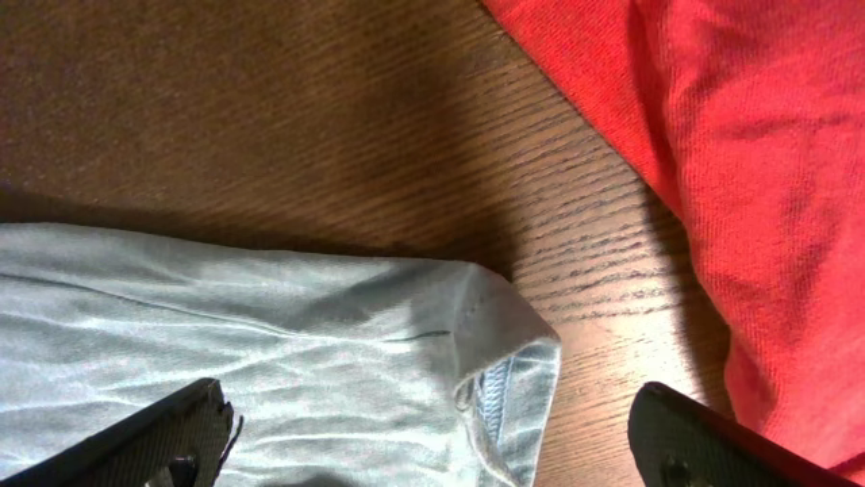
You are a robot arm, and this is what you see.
Query: Is the red garment near <731, 135> to the gripper's left or to its right? Format: JSON
Result: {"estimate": "right"}
Query: To point directly at the red garment near <731, 135>, which way does the arm need to shift in the wrist camera view, upward or downward? Format: JSON
Result: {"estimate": "up"}
Query: Does the TCP fall short of the red garment near <731, 135> after 1.5 in along its heading? Format: JSON
Result: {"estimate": false}
